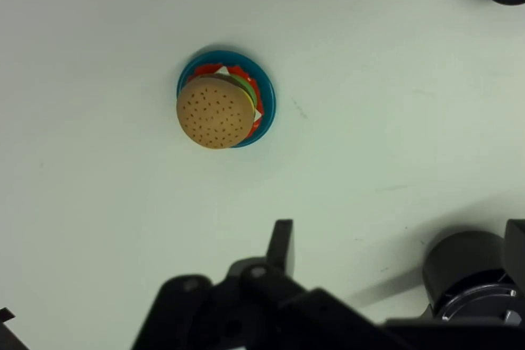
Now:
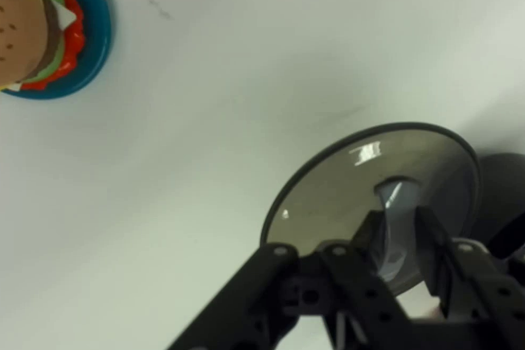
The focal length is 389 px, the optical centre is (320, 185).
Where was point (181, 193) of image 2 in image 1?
[281, 212]
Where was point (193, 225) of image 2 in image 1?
hidden
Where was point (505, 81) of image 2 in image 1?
[494, 188]
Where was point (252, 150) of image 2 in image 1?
[331, 196]
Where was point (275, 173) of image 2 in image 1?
[341, 212]
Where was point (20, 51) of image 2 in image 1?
[238, 136]
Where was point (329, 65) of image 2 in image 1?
[389, 158]
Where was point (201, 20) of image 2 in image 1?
[322, 121]
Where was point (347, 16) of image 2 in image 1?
[406, 134]
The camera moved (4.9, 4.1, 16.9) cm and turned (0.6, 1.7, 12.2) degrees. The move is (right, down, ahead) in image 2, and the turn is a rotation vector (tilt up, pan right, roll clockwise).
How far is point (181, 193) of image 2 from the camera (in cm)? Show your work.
Match in image 1: (281, 212)
Lens distortion: small
Without the rotation = (281, 212) rotated by (-0.6, -1.7, -12.2) degrees = (276, 225)
Parallax in x = 276 - 181 = 95 px
Pixels from centre = 276 - 320 = -44 px
Depth = (focal length * move right - pixels from centre * move ahead) / parallax = (389 * 4.9 - (-44) * 16.9) / 95 = (1906.1 - (-743.6)) / 95 = 2649.7 / 95 = 27.9 cm
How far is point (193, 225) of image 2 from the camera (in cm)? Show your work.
Match in image 1: hidden, so can't triangulate
Depth: about 28.8 cm
